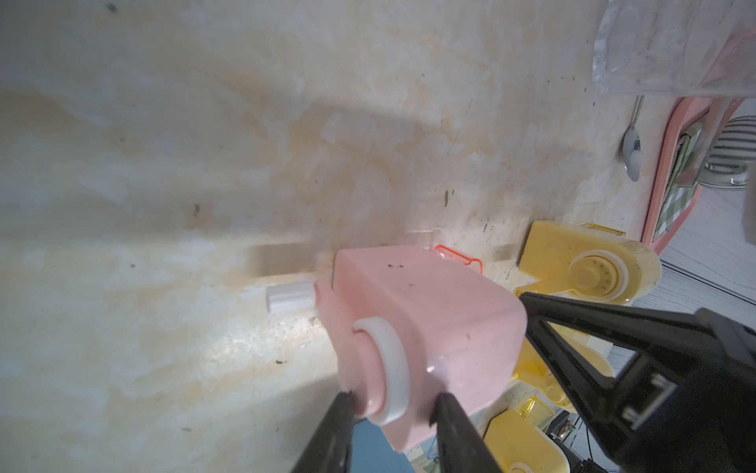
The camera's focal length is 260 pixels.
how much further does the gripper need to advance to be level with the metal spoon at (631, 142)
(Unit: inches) 9.4
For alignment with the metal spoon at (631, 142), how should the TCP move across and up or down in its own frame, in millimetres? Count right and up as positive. 267, 52
